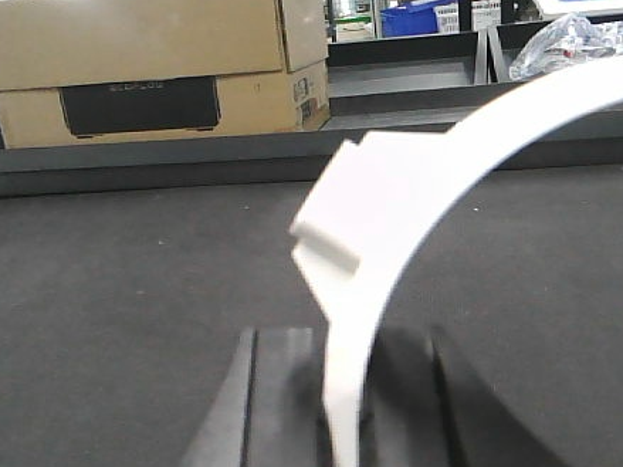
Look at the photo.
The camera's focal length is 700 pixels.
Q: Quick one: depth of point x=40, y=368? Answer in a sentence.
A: Seen from the camera, point x=40, y=368 lies at a depth of 70.3 centimeters.
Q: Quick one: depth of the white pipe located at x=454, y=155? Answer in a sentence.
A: Seen from the camera, the white pipe located at x=454, y=155 lies at a depth of 9.5 centimeters.
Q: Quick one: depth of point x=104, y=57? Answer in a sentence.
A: Seen from the camera, point x=104, y=57 lies at a depth of 99.9 centimeters.
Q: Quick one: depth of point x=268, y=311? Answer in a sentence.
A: Seen from the camera, point x=268, y=311 lies at a depth of 72.7 centimeters.
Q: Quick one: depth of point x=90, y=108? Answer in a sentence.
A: Seen from the camera, point x=90, y=108 lies at a depth of 104.0 centimeters.
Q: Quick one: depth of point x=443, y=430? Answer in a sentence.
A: Seen from the camera, point x=443, y=430 lies at a depth of 8.5 centimeters.
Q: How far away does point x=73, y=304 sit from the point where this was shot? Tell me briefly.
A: Along the camera's viewing axis, point x=73, y=304 is 80.2 centimeters out.
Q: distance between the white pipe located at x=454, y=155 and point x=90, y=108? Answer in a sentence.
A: Taking depth into account, the white pipe located at x=454, y=155 and point x=90, y=108 are 102.1 centimeters apart.
